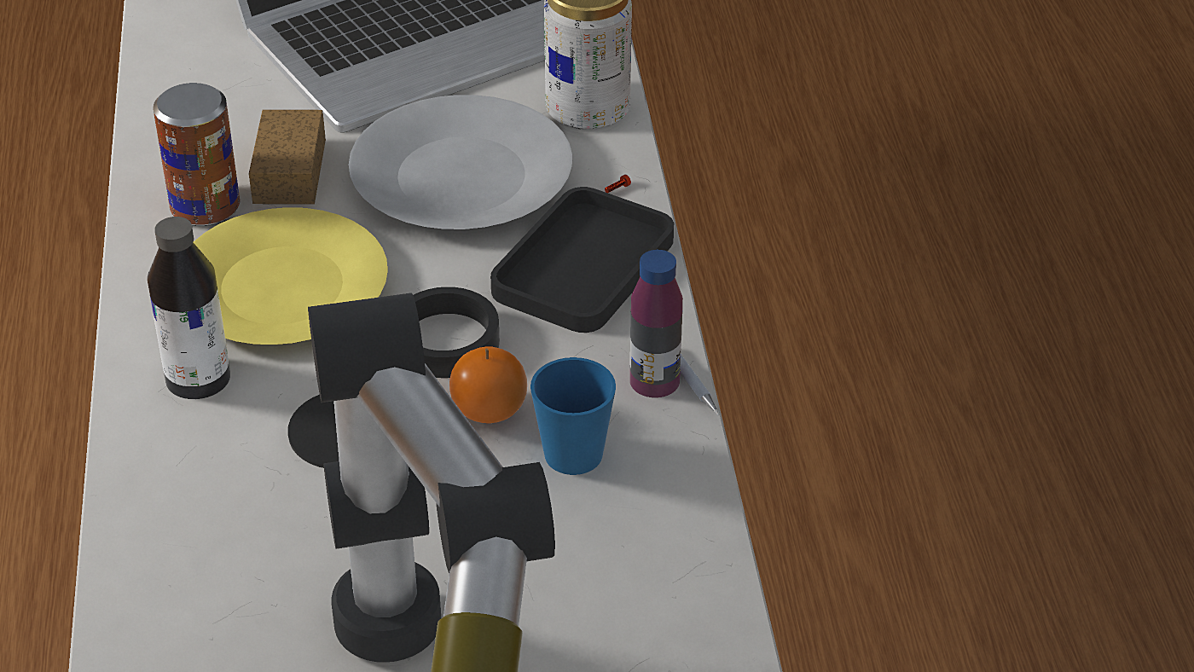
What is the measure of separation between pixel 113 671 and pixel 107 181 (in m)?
1.799

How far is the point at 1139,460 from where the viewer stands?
9.279 feet

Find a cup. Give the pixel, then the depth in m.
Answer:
(573,412), 1.767 m

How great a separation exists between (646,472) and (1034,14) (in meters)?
2.119

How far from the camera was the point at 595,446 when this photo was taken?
1.729 metres

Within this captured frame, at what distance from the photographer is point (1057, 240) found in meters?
3.176

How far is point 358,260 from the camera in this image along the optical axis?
1.936 metres

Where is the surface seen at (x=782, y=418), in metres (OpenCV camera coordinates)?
(0.252, 0.112, 2.887)

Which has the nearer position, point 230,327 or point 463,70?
point 230,327

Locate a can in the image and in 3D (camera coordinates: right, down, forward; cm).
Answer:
(197, 153), at (-36.3, -16.5, 193.1)

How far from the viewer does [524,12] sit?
7.356 feet

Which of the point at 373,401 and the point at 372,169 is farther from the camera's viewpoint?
the point at 372,169

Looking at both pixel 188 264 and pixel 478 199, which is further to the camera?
pixel 478 199

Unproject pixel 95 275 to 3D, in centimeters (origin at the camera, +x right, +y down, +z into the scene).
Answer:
(-73.3, -8.9, 310.9)

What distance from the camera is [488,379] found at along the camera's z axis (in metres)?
1.752

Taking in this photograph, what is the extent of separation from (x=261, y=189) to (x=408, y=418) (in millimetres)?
709

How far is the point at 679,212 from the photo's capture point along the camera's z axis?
10.572 ft

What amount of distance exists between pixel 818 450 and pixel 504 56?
0.884m

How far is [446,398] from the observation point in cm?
136.3
